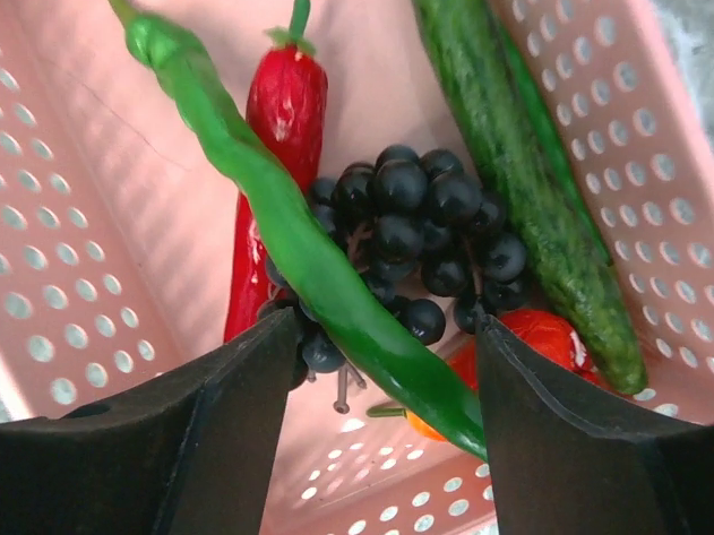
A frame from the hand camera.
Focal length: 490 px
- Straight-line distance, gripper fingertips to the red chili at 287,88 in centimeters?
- Around 9.5 centimeters, I'd say.
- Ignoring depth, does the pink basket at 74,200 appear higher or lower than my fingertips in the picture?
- The pink basket at 74,200 is higher in the picture.
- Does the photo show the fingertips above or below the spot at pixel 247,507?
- The fingertips appear above the spot at pixel 247,507 in the photo.
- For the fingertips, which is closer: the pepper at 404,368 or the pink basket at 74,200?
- Closer one's the pepper.
